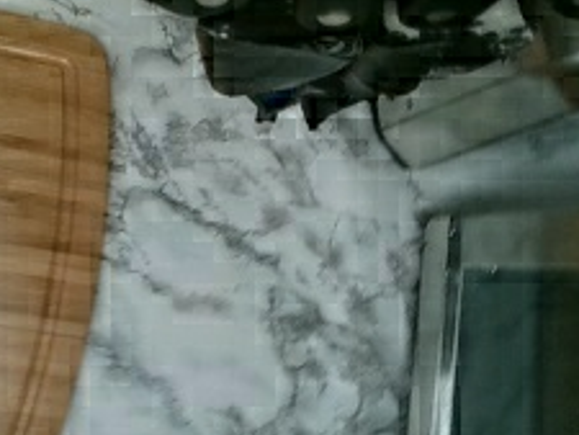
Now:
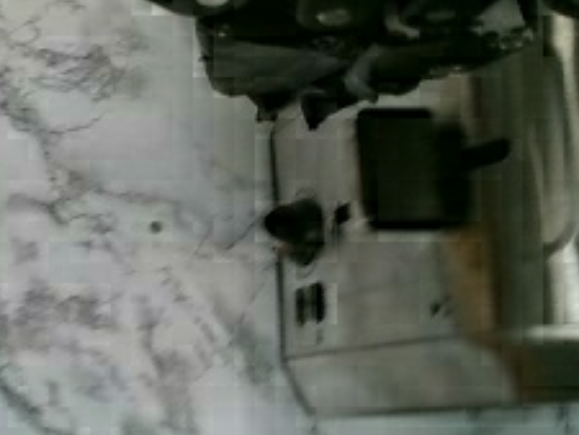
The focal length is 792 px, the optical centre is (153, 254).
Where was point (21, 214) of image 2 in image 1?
[148, 64]
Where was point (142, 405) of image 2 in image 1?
[274, 192]
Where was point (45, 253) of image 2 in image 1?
[173, 90]
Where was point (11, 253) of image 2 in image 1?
[148, 96]
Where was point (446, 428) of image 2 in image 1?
[513, 159]
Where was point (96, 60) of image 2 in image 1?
out of view
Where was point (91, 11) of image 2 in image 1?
out of view
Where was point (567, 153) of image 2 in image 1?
out of view
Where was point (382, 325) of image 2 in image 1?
[461, 81]
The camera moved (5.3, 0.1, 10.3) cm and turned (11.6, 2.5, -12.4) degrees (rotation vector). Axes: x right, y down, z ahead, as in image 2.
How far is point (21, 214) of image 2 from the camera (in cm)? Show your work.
In image 1: (148, 64)
Lens distortion: small
Corrected for the turn = (148, 64) rotated by (-11.6, -2.5, 12.4) degrees = (137, 226)
Parallax in x = 137 - 21 = 116 px
Pixels from centre = 137 - 153 = -16 px
Depth = (focal length · move right - pixels from centre · move ahead) / parallax = (792 · 5.3 - (-16) · 10.3) / 116 = (4197.6 - (-164.8)) / 116 = 4362.4 / 116 = 37.6 cm
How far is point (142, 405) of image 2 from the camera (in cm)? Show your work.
In image 1: (274, 192)
Lens distortion: small
Corrected for the turn = (274, 192) rotated by (-11.6, -2.5, 12.4) degrees = (233, 376)
Parallax in x = 233 - 142 = 91 px
Pixels from centre = 233 - 153 = 80 px
Depth = (focal length · move right - pixels from centre · move ahead) / parallax = (792 · 5.3 - 80 · 10.3) / 91 = (4197.6 - 824) / 91 = 3373.6 / 91 = 37.1 cm
